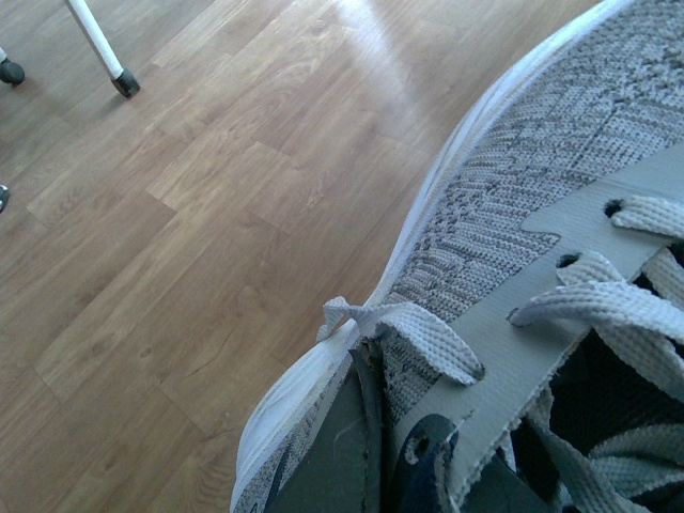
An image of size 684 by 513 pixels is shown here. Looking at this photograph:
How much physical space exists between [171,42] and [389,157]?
28.31 inches

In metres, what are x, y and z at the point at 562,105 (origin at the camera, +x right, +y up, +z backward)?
(0.060, 0.043, -0.115)

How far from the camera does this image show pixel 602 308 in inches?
2.61

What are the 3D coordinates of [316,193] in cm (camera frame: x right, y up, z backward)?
(-4.0, 11.2, -70.0)

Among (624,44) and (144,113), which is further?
(144,113)

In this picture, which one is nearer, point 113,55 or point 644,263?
point 644,263

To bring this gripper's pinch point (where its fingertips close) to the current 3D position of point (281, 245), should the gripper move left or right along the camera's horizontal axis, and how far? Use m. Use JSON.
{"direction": "left", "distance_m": 0.101}

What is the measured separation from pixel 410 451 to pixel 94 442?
0.66 m

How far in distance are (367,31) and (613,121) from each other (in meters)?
0.93

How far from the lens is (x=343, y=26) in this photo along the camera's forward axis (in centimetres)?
93.1

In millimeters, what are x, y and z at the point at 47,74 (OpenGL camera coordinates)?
(-773, 496, -1112)

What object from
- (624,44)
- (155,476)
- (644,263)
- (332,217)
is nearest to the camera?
(644,263)

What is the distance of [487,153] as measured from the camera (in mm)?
122

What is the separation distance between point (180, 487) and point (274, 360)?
0.19 metres

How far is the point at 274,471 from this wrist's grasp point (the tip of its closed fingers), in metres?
0.04

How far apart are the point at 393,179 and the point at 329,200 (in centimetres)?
10.8

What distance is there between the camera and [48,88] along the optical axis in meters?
1.07

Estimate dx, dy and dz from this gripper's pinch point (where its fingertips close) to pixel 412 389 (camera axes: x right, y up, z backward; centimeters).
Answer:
(0.4, -0.1, 2.6)

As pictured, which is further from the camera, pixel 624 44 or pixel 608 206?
pixel 624 44

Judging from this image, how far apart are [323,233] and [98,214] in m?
0.45

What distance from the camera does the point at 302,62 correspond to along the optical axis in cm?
89.1

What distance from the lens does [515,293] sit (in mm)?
81

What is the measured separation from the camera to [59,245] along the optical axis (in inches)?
30.50

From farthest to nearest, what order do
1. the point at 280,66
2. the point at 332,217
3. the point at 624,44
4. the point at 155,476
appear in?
the point at 280,66 → the point at 332,217 → the point at 155,476 → the point at 624,44

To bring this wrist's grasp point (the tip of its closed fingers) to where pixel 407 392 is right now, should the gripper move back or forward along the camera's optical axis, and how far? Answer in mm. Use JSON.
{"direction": "back", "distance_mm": 26}

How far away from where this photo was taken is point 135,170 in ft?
2.73

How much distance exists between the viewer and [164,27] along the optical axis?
1104 millimetres
